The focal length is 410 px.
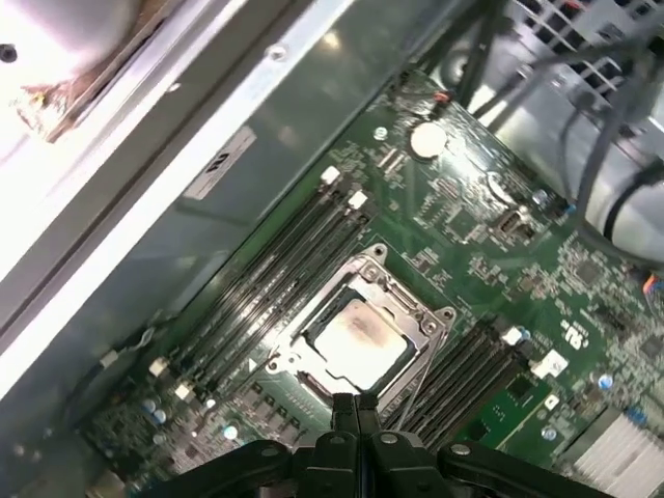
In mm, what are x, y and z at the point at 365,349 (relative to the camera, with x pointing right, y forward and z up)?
(21, 238, -55)

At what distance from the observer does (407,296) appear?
23.9cm

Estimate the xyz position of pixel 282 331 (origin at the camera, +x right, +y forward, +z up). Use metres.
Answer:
(-0.028, 0.246, -0.046)

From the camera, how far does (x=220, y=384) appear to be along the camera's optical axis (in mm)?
248

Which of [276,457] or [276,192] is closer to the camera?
[276,457]

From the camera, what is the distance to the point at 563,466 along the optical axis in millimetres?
243

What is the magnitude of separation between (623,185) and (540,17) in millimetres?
112

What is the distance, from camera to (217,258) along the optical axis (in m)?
0.237

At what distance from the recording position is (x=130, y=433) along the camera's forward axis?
0.828 ft

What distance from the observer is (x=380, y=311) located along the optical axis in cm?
23.9

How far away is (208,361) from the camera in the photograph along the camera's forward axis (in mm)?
247

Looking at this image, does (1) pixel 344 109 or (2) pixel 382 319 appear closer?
(1) pixel 344 109

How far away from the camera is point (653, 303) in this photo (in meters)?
0.240

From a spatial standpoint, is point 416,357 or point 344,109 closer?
point 344,109

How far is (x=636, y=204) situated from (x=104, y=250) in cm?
29.0

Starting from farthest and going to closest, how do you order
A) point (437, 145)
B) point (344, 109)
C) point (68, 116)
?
1. point (68, 116)
2. point (437, 145)
3. point (344, 109)

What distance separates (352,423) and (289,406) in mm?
128

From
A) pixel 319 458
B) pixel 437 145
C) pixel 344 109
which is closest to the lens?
pixel 319 458

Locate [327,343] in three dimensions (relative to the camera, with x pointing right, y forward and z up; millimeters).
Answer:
(-1, 239, -52)

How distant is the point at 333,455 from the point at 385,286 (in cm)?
14.6

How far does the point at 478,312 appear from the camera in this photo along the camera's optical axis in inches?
9.59

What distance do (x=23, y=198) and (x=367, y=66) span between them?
0.813 feet

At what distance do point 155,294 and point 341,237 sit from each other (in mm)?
107
